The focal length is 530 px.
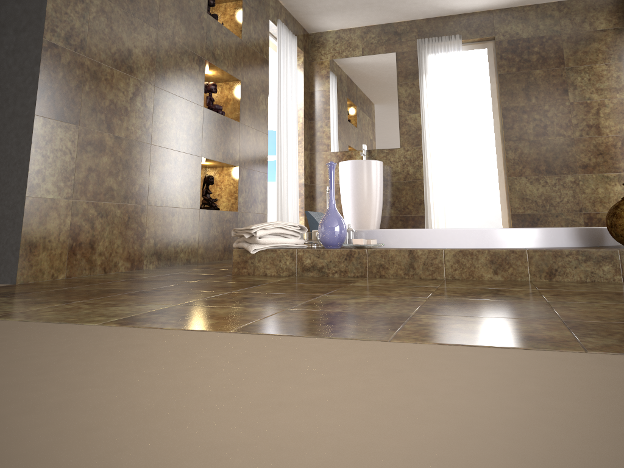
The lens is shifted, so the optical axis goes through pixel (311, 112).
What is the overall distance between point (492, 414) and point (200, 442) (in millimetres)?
321

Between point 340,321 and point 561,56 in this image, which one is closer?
point 340,321

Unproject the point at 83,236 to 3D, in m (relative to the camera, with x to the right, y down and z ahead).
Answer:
(-1.10, 0.60, 2.54)

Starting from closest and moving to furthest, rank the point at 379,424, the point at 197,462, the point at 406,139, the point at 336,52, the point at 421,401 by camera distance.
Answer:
the point at 197,462 < the point at 379,424 < the point at 421,401 < the point at 406,139 < the point at 336,52

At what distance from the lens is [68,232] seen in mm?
2452

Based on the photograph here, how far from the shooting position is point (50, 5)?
2.46 metres

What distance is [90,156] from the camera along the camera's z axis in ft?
8.61

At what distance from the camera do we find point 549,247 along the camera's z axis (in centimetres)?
235

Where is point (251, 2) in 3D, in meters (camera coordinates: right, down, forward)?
(-0.54, -0.99, 4.69)

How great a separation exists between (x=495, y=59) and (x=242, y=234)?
13.2ft

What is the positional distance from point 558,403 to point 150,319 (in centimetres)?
94

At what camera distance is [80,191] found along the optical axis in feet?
8.34

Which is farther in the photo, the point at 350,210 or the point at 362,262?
the point at 350,210

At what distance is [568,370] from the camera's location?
2.55ft

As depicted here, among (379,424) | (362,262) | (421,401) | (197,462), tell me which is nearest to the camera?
(197,462)

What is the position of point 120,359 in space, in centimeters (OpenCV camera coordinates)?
(-31, 41, 87)

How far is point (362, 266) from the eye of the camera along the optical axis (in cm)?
235

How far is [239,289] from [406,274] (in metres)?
0.78

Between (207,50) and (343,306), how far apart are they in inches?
108

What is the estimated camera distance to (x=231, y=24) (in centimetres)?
450

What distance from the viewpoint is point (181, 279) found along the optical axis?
2.32 meters

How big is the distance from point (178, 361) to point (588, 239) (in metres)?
2.18
